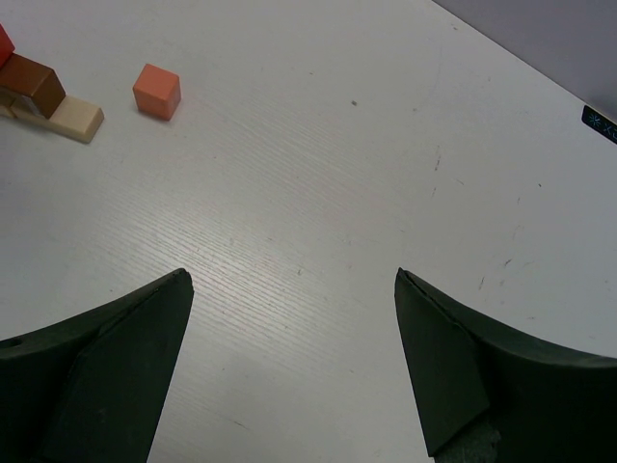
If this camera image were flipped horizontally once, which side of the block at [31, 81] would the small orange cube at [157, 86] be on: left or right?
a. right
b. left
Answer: b. left
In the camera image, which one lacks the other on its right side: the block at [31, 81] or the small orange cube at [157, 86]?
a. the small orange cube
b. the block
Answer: a. the small orange cube
